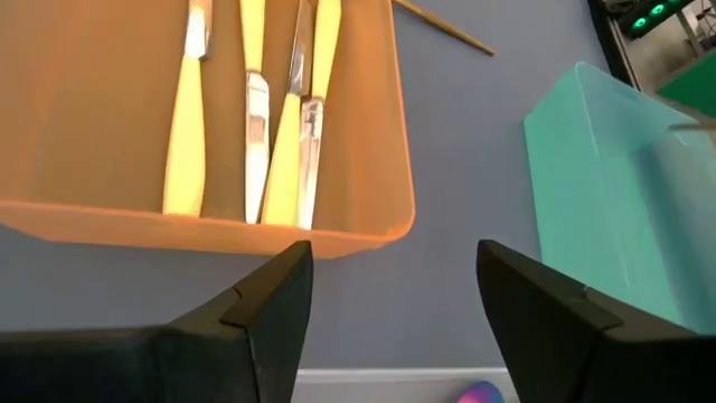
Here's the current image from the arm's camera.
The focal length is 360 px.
Of the spot at pixel <690, 37> and the spot at pixel <43, 373>, the lower depth value goes to the spot at pixel <43, 373>.
Of the spot at pixel <627, 283> and the spot at pixel <147, 291>, the lower depth value goes to the spot at pixel <147, 291>.
Of the spot at pixel <90, 167> and the spot at pixel <573, 356>, the lower depth value goes to the spot at pixel <573, 356>.
The vector from the spot at pixel <573, 356> to the spot at pixel <147, 291> has a length of 18 cm.
The distance separating the spot at pixel <43, 373> and the spot at pixel <632, 347> is roughly 7 cm.
Along the camera's viewing axis, the spot at pixel <632, 347> is 5 cm out.
The vector from the spot at pixel <90, 167> to the spot at pixel <627, 283> has a length of 33 cm.
